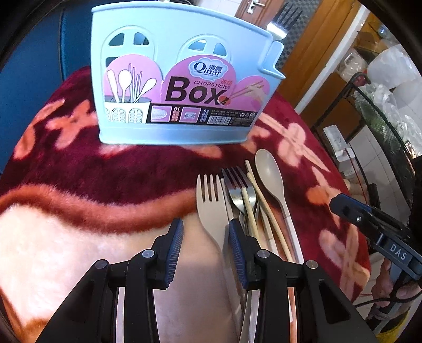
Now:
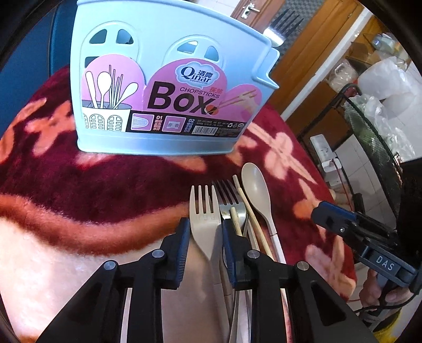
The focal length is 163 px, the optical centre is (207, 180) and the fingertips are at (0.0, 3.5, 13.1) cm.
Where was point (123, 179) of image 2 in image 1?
[145, 166]
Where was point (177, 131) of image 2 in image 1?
[193, 121]
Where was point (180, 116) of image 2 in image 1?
[195, 107]
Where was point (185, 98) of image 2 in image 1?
[199, 90]
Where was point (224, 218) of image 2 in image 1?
[235, 204]
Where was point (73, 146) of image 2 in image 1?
[96, 139]
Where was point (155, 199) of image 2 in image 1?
[175, 182]
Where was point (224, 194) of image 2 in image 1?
[234, 179]
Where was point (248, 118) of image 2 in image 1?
[259, 108]
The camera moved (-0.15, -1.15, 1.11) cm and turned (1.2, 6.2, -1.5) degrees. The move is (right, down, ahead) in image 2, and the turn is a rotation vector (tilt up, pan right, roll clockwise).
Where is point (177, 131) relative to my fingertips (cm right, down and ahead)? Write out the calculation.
Match in image 1: (193, 121)
Lens distortion: small
With the camera's turn undone = (193, 121) rotated by (-1.2, -6.2, 1.5) degrees = (177, 123)
Parallax in y = 123 - 131 = -8 px, too small to triangulate
Depth by eye ≈ 14.5 cm
Right of the camera ≈ -2.9 cm
Down from the camera ≈ -4.6 cm
From the fingertips = (right, down, depth) - fingertips = (-2.9, -4.6, 14.5) - (0.0, 3.5, 13.1) = (-2.9, -8.1, 1.4) cm
Between the fingers? no
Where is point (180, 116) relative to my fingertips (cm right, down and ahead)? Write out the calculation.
Match in image 1: (195, 107)
Lens distortion: small
With the camera's turn undone = (195, 107) rotated by (-1.2, -6.2, 1.5) degrees = (179, 110)
Parallax in y = 110 - 116 = -6 px, too small to triangulate
Depth by eye ≈ 13.0 cm
Right of the camera ≈ -2.4 cm
Down from the camera ≈ -5.5 cm
From the fingertips = (right, down, depth) - fingertips = (-2.4, -5.5, 13.0) - (0.0, 3.5, 13.1) = (-2.4, -9.0, -0.1) cm
Between the fingers? no
